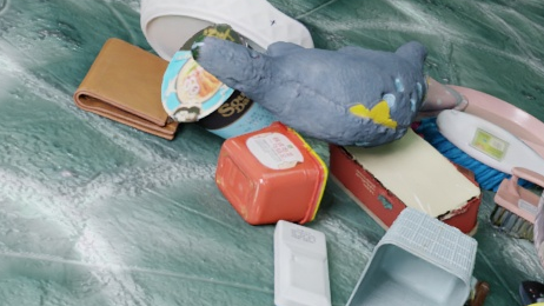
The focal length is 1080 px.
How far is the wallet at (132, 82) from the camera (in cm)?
113.1
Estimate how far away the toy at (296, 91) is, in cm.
106.4
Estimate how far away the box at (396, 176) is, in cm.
113.1
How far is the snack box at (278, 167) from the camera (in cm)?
103.7
